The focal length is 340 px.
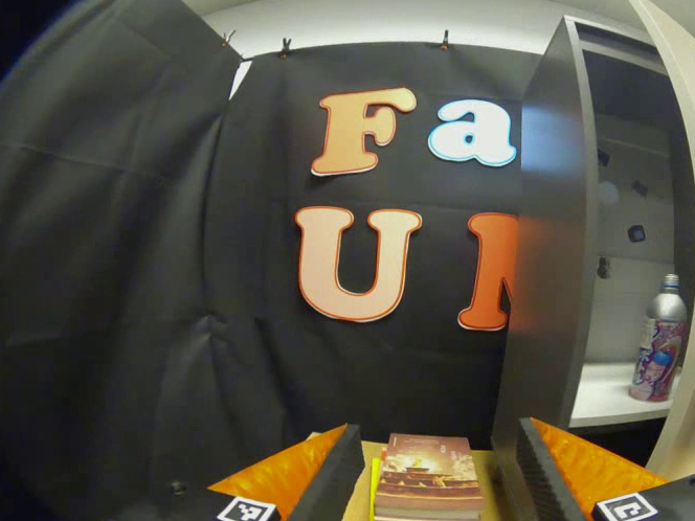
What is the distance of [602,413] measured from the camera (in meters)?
0.278

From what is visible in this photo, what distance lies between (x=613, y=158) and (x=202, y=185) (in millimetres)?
1062

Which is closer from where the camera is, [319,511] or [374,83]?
[319,511]

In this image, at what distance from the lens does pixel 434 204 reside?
0.803 meters

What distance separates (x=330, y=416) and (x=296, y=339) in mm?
260

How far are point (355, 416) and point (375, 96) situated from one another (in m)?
1.019

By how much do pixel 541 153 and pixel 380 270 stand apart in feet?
1.607

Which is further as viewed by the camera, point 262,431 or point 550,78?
point 262,431

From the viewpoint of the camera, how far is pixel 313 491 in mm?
91

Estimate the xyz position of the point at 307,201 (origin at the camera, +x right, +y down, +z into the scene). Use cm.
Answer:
(-11.5, -18.1, 90.2)

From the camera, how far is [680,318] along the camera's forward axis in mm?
268

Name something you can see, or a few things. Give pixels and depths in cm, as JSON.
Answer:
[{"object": "bottle", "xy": [658, 340], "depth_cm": 28.4}]

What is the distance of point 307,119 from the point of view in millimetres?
930

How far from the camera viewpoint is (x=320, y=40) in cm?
97.8

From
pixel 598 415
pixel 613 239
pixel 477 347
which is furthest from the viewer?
pixel 477 347

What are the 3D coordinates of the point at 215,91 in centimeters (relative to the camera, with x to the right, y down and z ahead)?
(-47.9, -61.9, 92.1)

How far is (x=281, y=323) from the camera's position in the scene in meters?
0.902

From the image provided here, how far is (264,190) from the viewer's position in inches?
36.93
